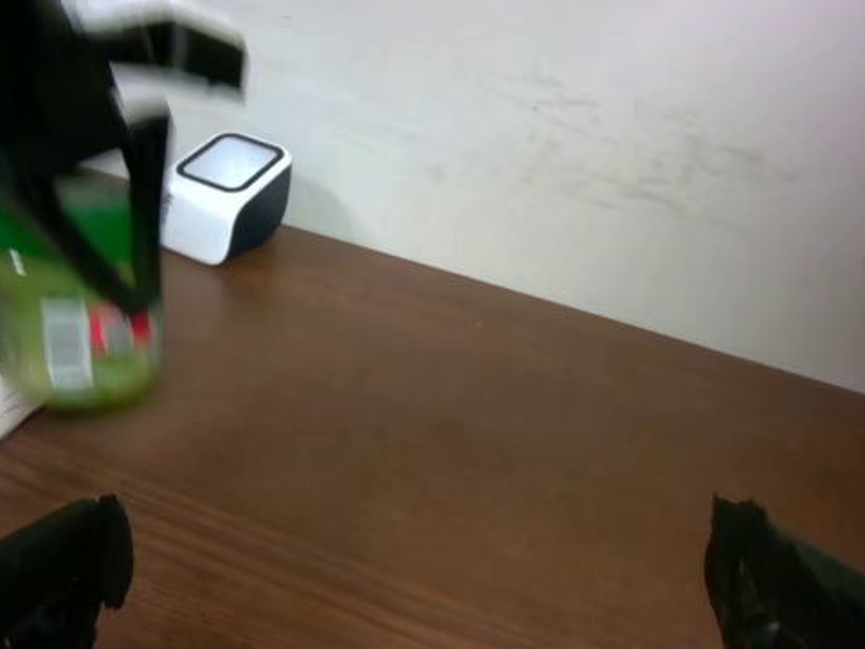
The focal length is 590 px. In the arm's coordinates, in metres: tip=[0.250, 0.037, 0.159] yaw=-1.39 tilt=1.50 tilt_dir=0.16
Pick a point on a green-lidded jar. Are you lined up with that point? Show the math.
Green-lidded jar: at (76, 350)
Spot straight below the gripper: below the image
Error right in the image: about -0.126 m
Error up in the image: about 0.146 m
Image right, in the arm's axes = (cos(yaw), sin(yaw)) = (cos(-1.39), sin(-1.39)) = (0.180, -0.984)
Image up, in the arm's axes = (-sin(yaw), cos(yaw)) = (0.984, 0.180)
Move = error right * image right + error up * image up = -0.126 * (0.180, -0.984) + 0.146 * (0.984, 0.180) = (0.121, 0.150) m
Target = tip + move = (0.250, 0.037) + (0.121, 0.150) = (0.371, 0.187) m
Length of the move = sqrt(0.121^2 + 0.150^2) = 0.193 m
Lined up (within 0.02 m)? 0.193 >= 0.02, so no
